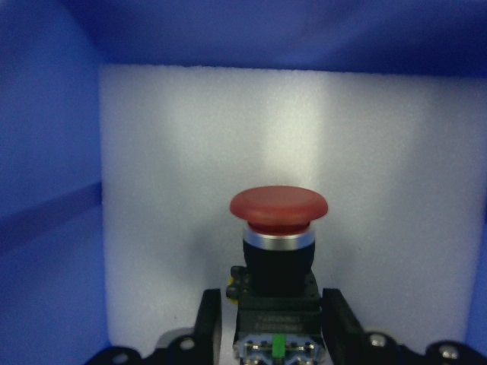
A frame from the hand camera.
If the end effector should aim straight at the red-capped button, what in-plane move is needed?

0.001 metres right; 0.050 metres up

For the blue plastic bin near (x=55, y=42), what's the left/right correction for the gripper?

0.077 metres left

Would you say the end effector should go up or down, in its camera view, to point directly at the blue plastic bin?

up

